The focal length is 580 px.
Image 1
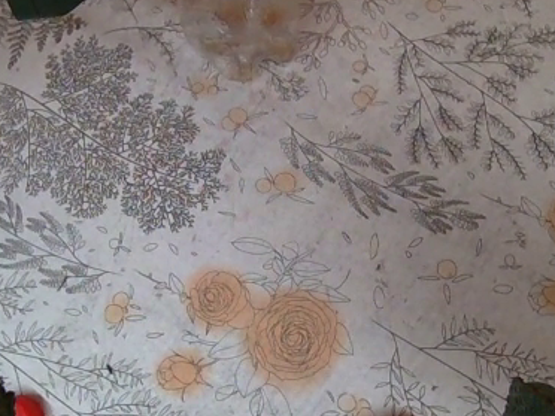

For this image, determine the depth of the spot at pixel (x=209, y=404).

26.3 cm

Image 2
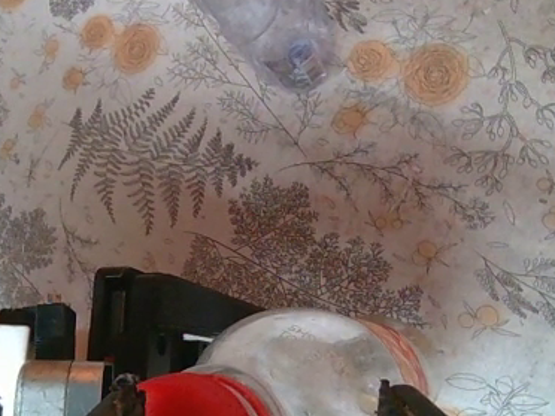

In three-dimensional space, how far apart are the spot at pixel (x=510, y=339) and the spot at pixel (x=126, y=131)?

28.3 cm

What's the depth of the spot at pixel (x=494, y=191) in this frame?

32.6 cm

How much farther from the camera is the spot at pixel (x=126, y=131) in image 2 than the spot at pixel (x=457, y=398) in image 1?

16.3 cm

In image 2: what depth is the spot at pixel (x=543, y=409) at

29.7 cm

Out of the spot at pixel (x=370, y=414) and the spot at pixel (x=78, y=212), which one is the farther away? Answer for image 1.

the spot at pixel (x=78, y=212)

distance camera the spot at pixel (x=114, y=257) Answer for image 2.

39.8 cm

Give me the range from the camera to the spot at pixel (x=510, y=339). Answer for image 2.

30.9 cm

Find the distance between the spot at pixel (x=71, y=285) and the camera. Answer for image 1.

29.1 cm

